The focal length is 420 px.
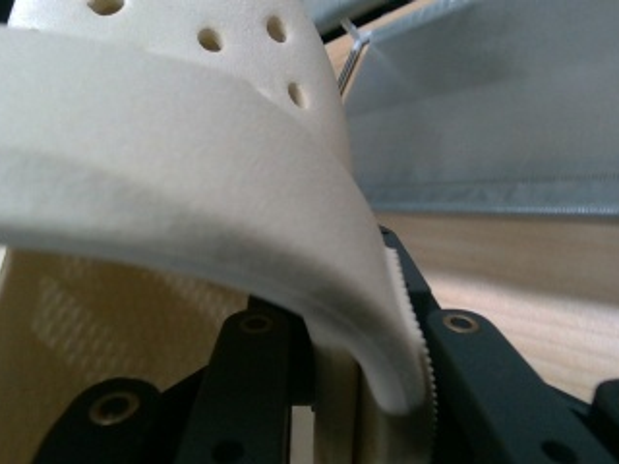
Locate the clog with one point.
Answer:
(176, 194)

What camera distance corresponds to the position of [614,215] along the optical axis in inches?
9.92

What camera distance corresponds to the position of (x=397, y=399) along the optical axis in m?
0.06

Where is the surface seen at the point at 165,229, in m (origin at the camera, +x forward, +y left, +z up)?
(0.046, 0.016, 0.000)

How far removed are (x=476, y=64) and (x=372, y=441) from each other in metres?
0.40

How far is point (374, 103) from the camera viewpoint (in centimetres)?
48.5

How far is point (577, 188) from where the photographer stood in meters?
0.27

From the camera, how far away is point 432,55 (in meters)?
0.44

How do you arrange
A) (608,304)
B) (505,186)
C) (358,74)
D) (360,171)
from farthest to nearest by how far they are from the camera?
1. (358,74)
2. (360,171)
3. (505,186)
4. (608,304)

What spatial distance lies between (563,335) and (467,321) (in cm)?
20.8

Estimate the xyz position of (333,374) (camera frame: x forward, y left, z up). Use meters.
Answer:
(0.074, -0.004, -0.025)

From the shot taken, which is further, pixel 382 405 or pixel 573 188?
pixel 573 188

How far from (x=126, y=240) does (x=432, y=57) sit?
1.514 feet

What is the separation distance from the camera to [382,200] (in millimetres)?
406

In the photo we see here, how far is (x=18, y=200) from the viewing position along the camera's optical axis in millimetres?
42

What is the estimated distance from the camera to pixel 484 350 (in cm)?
6.8

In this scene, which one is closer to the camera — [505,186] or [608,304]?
[608,304]
